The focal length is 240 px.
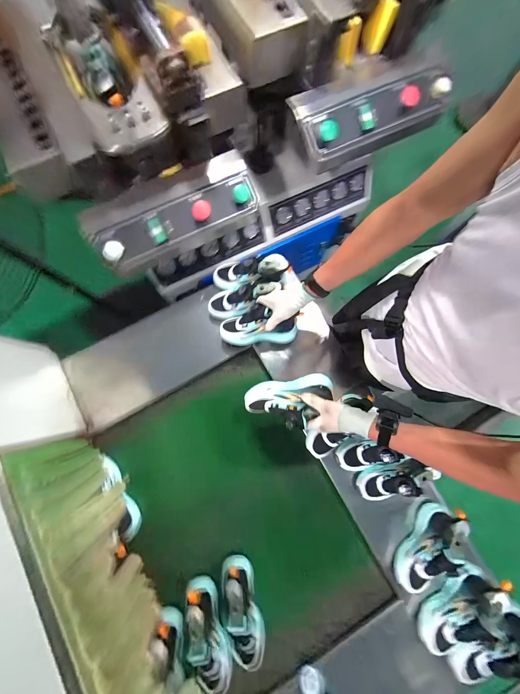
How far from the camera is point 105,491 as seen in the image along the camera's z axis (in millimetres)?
597

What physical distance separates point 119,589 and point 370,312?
848mm

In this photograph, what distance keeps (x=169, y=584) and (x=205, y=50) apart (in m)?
1.326

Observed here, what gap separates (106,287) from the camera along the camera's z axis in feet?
3.627

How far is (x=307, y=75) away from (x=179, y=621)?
54.39 inches

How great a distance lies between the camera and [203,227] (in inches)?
23.90

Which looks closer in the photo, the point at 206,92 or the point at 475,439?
the point at 475,439

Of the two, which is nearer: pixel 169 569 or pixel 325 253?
pixel 169 569

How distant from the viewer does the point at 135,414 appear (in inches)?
28.04

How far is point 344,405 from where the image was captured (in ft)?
1.662

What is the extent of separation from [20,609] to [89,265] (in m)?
1.049

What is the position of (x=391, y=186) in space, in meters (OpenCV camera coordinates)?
(0.765, -0.934, 1.368)

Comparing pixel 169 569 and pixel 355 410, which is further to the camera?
pixel 169 569

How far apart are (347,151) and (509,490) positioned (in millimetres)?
761

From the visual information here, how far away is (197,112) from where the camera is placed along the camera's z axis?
510 mm

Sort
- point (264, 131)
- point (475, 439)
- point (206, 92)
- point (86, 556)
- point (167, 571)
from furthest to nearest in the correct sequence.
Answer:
1. point (264, 131)
2. point (167, 571)
3. point (206, 92)
4. point (86, 556)
5. point (475, 439)

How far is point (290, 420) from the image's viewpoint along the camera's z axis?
1.765ft

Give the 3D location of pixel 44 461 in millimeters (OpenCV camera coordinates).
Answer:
(-477, 255, 522)

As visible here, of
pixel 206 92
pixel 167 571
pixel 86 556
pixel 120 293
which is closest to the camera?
pixel 86 556

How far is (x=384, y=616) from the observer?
611 mm

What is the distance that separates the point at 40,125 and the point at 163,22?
342 mm

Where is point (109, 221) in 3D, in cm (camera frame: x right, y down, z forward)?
(-36.3, -30.3, 56.8)

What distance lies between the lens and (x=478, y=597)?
549 millimetres
